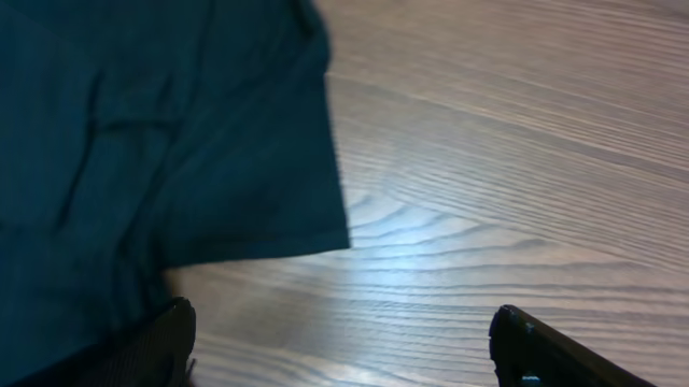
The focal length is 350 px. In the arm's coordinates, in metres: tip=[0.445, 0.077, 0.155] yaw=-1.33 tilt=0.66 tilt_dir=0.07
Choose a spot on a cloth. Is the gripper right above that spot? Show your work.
Cloth: pixel (168, 166)
Where the gripper would land: (314, 284)
Gap right in the image ≈ -0.104 m
Gap up in the image ≈ 0.079 m
Image right, in the arm's axes = (cos(yaw), sin(yaw)) = (cos(-1.33), sin(-1.33)) = (0.238, -0.971)
Image up, in the arm's axes = (-sin(yaw), cos(yaw)) = (0.971, 0.238)
Move = gap right × image right + gap up × image up = -0.104 × (0.238, -0.971) + 0.079 × (0.971, 0.238) = (0.052, 0.120) m
New position = tip + move = (0.445, 0.077) + (0.052, 0.120) = (0.497, 0.197) m
Length of the move = √(0.052² + 0.120²) = 0.131 m
Lined up (within 0.02 m)? 0.131 ≥ 0.02, so no
